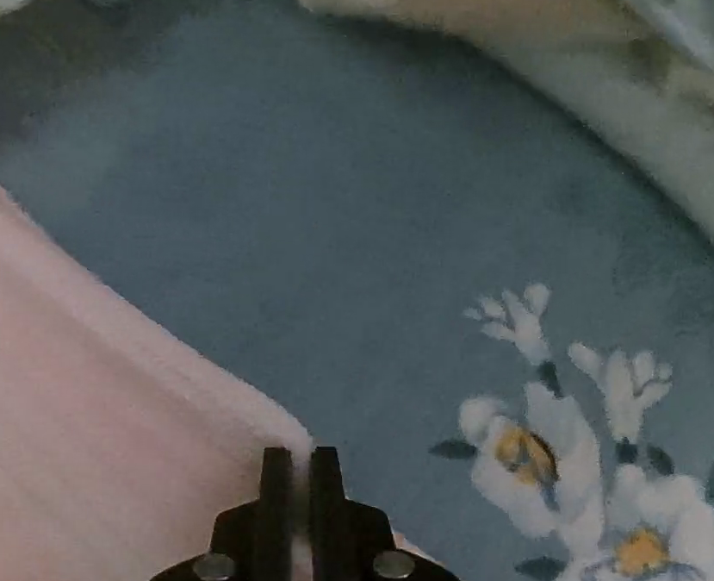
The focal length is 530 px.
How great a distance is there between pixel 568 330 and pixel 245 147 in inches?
5.19

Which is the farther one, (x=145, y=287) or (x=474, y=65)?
(x=474, y=65)

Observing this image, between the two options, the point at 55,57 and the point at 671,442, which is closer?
the point at 671,442

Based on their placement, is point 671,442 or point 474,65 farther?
point 474,65

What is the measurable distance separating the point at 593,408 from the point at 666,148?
0.118 meters

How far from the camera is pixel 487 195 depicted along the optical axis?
0.617 feet

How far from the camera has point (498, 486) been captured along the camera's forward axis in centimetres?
15.5

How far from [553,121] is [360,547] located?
0.184 metres

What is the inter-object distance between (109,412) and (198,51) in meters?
0.150

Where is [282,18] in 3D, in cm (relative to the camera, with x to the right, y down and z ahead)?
(-2.9, -12.0, 20.9)

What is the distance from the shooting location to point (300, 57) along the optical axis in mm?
202

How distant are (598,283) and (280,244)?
0.379 ft

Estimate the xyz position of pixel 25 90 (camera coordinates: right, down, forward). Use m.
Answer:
(-0.142, -0.092, 0.188)

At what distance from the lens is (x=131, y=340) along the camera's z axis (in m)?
0.148

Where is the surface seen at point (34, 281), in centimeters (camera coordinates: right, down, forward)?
(-10.5, -0.4, 15.1)

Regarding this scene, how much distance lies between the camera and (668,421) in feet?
0.550

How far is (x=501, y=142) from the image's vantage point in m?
0.197

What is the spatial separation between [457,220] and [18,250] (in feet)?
0.504

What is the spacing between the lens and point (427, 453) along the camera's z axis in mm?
156

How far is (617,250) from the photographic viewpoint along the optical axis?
7.38 inches

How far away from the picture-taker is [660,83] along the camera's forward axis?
187mm
